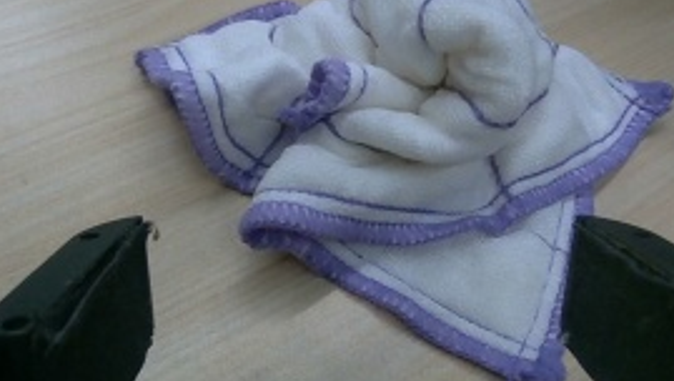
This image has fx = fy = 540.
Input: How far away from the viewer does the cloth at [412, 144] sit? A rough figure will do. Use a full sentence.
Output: In this image, the depth of the cloth at [412, 144] is roughly 0.14 metres.
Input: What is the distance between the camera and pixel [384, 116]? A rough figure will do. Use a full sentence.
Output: From the lens, pixel [384, 116] is about 0.14 metres away.
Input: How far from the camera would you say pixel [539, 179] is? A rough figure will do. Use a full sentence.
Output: Pixel [539, 179] lies at roughly 0.16 metres from the camera.
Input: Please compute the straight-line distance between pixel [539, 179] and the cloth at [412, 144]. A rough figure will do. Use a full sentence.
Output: Measured in 3D, the distance from pixel [539, 179] to the cloth at [412, 144] is 0.05 metres.
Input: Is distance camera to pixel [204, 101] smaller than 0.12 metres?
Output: nope
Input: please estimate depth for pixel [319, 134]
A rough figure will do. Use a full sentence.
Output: The camera depth at pixel [319, 134] is 0.15 metres.
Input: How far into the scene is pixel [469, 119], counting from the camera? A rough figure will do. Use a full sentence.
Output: From the viewpoint of this photo, pixel [469, 119] is 0.14 metres away.
